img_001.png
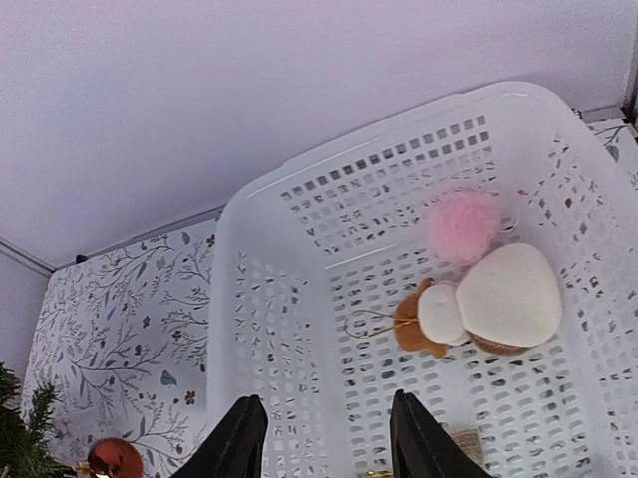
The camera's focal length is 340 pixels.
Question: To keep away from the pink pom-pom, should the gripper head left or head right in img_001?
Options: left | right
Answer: left

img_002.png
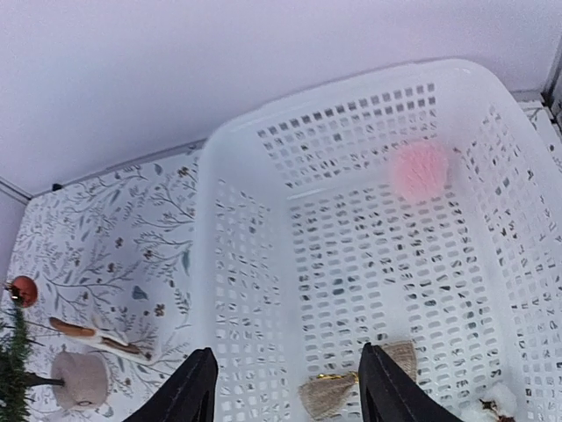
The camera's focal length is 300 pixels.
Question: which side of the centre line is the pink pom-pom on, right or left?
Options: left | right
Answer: right

